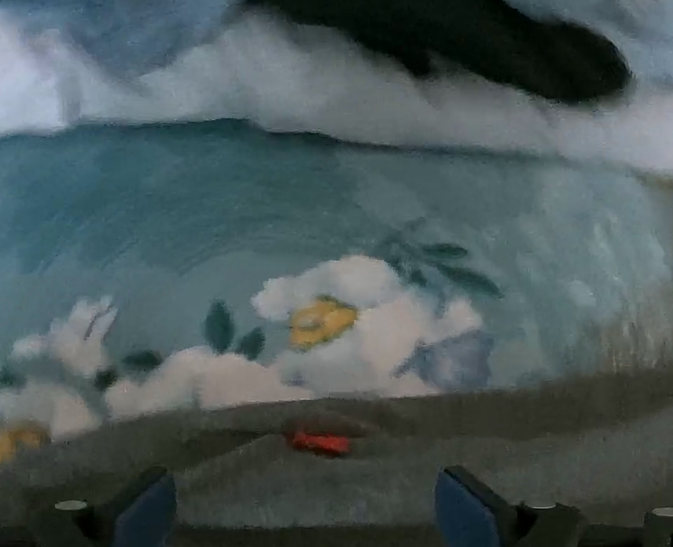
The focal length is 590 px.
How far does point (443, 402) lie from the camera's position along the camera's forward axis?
219 millimetres

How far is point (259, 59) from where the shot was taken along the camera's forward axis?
27.5cm

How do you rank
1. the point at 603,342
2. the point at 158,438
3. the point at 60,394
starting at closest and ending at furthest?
1. the point at 158,438
2. the point at 60,394
3. the point at 603,342

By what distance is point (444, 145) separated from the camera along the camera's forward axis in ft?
1.03

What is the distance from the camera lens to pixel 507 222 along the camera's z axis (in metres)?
0.30

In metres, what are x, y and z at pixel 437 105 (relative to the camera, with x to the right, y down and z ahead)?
(0.053, -0.088, 0.294)

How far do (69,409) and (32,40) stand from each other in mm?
182

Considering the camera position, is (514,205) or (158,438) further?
(514,205)

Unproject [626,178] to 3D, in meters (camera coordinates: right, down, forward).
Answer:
(0.184, -0.063, 0.338)

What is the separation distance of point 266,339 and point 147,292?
0.06 metres

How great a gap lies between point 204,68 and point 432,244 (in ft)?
0.46

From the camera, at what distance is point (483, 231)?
29.3 cm

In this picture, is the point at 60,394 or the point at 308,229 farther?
the point at 308,229

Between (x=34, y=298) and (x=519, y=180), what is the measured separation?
0.849ft

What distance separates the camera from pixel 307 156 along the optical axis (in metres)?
0.30

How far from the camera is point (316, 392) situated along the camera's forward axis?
23.2cm

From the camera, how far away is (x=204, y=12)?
0.25m
